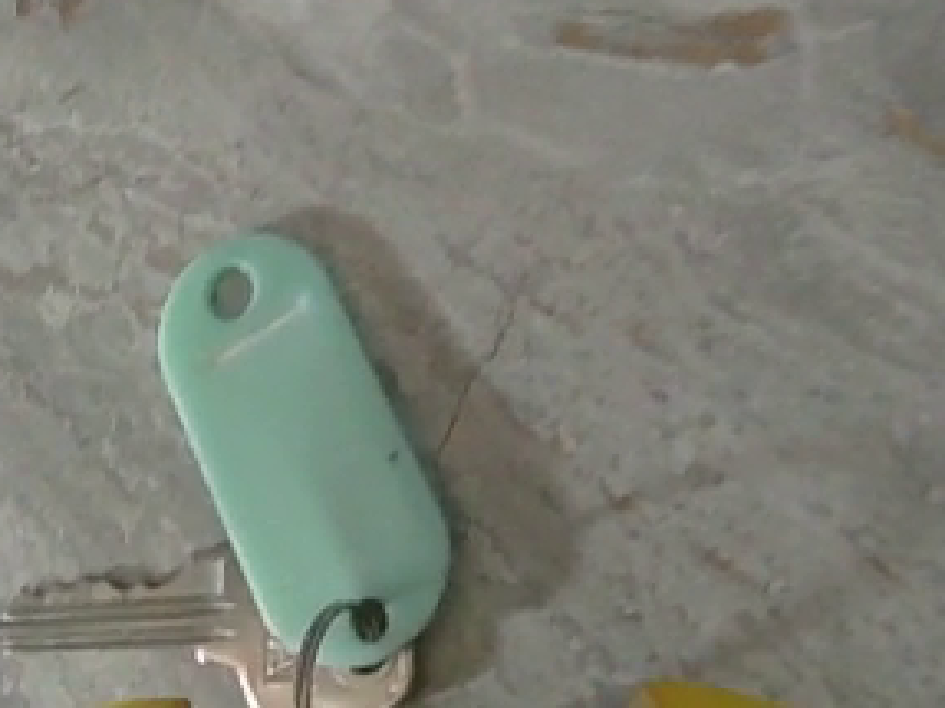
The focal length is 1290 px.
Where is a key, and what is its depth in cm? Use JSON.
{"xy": [195, 610], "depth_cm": 14.0}
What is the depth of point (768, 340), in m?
0.120
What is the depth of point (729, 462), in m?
0.120
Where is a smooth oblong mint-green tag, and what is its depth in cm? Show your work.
Location: (314, 479)
Edges: (216, 247), (389, 652)
Span in the image = sqrt((389 - 216)**2 + (652 - 247)**2) = 440 px
True span ~ 4.8 cm
Depth = focal length * true span / span in the image = 1290 * 4.8 / 440 = 14.1 cm
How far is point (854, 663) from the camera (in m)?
0.112
